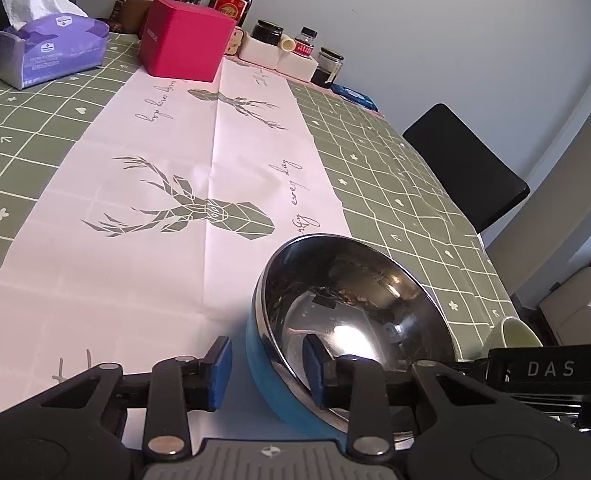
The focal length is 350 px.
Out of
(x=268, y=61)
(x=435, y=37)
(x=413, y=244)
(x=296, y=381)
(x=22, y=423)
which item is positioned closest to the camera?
(x=22, y=423)

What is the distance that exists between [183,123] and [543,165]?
1433 millimetres

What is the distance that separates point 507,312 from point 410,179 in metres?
0.28

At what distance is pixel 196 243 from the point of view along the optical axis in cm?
25.9

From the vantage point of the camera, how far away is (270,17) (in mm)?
760

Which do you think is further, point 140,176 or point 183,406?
point 140,176

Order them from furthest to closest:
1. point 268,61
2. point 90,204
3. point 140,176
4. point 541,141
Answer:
1. point 541,141
2. point 268,61
3. point 140,176
4. point 90,204

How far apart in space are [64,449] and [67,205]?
23.2 centimetres

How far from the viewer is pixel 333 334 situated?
20.4 cm

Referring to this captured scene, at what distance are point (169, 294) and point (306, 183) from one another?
235 mm

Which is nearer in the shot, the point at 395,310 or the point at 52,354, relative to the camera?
the point at 52,354

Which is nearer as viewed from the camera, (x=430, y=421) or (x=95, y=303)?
(x=430, y=421)

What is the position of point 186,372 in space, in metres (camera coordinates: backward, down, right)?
(-0.095, 0.039, -0.032)

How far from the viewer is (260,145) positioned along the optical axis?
42.8 cm

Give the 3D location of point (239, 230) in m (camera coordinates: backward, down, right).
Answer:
(-0.293, -0.008, -0.047)

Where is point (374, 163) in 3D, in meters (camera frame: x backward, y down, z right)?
(-0.565, -0.128, 0.132)

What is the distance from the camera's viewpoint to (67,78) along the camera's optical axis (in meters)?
0.37

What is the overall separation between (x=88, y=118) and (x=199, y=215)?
18.9 centimetres

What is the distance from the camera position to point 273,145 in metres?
0.44

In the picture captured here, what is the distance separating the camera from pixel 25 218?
198 mm

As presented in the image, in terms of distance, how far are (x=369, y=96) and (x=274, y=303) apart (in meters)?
0.92

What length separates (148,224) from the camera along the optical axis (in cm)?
25.2

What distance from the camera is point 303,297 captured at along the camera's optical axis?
8.16 inches
